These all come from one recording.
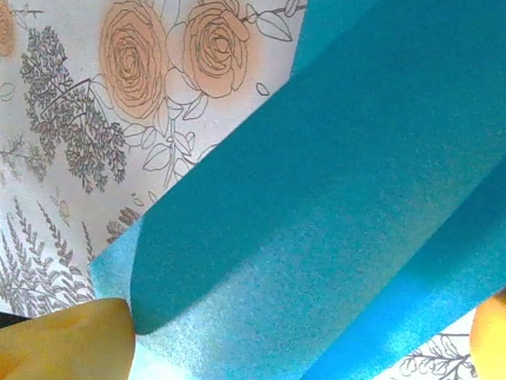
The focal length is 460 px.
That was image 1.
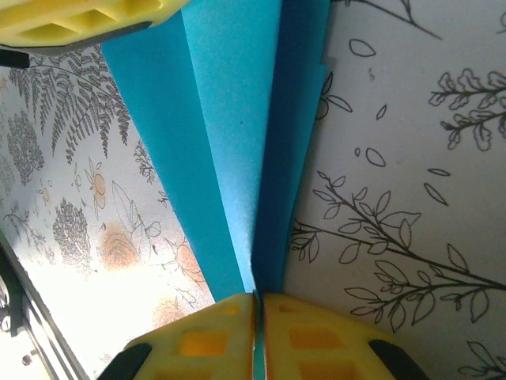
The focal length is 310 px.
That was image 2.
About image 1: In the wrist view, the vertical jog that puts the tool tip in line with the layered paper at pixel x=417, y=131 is 4.2 centimeters up.
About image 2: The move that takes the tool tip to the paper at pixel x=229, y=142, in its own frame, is 0.8 centimeters left, 4.8 centimeters up and 1.0 centimeters forward.
